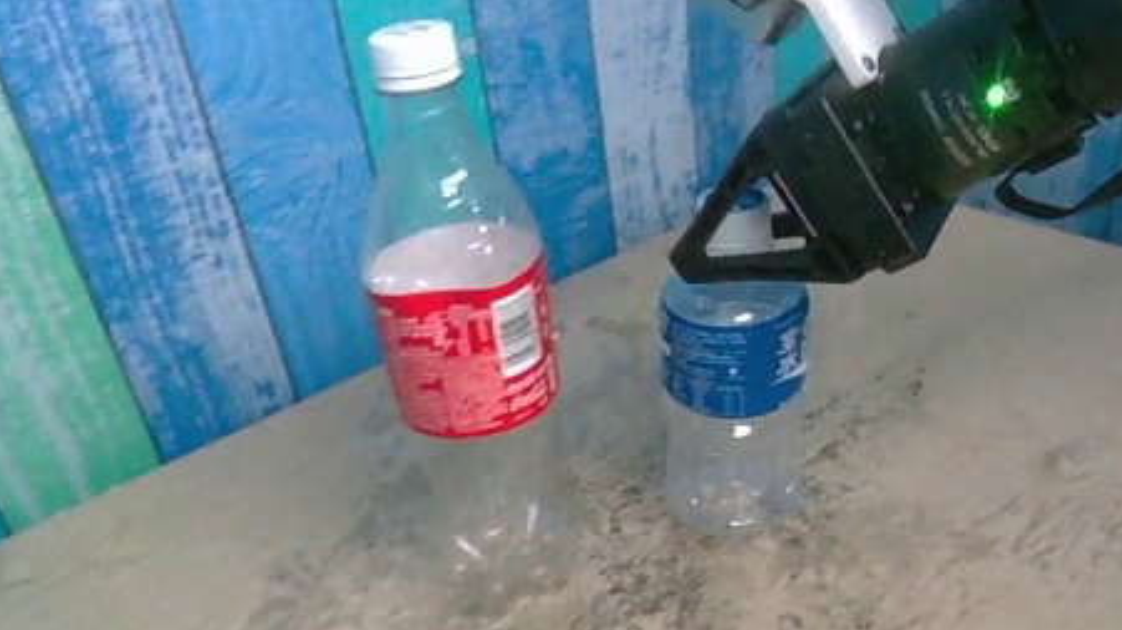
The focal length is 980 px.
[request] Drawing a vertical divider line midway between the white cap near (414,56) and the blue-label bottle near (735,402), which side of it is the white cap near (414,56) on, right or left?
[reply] left
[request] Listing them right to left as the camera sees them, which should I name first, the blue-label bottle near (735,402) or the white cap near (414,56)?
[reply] the blue-label bottle
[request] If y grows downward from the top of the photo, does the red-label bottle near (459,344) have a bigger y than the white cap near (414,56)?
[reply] yes
